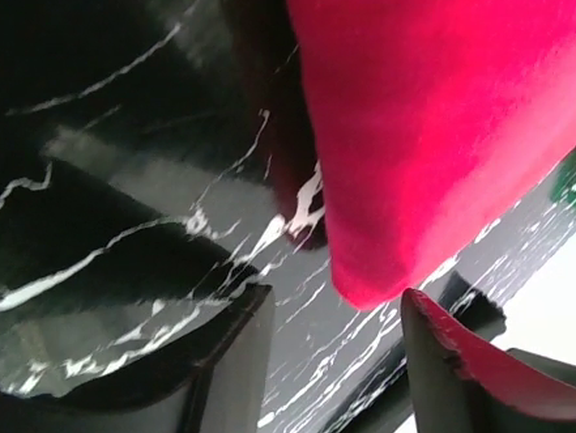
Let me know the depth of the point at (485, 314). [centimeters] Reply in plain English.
The point at (485, 314) has a depth from the camera of 44 centimeters.
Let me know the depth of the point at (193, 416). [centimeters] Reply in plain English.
The point at (193, 416) has a depth from the camera of 8 centimeters.
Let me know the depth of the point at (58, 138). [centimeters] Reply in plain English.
The point at (58, 138) has a depth from the camera of 8 centimeters.
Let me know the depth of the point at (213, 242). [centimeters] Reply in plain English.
The point at (213, 242) has a depth from the camera of 12 centimeters.
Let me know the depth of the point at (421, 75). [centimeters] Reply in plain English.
The point at (421, 75) has a depth from the camera of 8 centimeters.
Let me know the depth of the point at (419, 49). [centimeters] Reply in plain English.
The point at (419, 49) has a depth from the camera of 7 centimeters.
